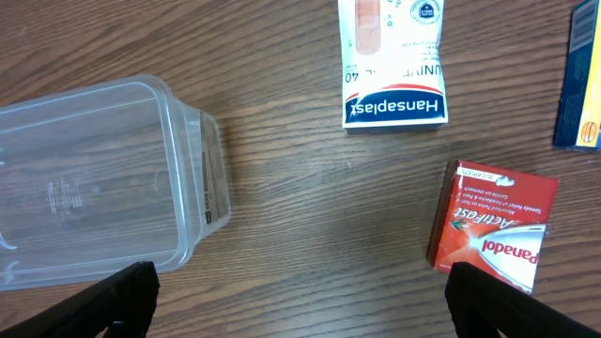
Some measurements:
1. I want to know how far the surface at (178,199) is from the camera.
20.5 cm
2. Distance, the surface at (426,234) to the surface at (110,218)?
31.8 cm
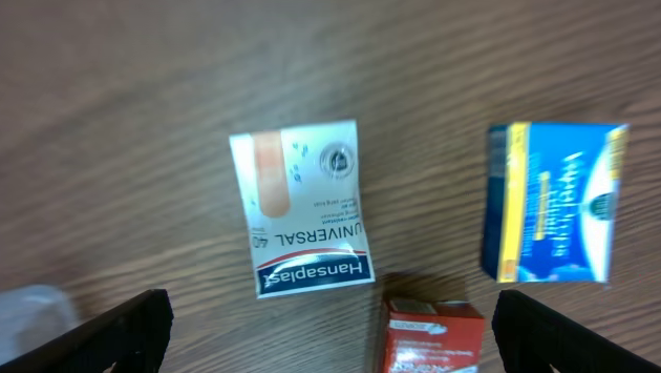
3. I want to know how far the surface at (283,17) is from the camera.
23.5 cm
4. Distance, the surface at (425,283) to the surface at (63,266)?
27.2 cm
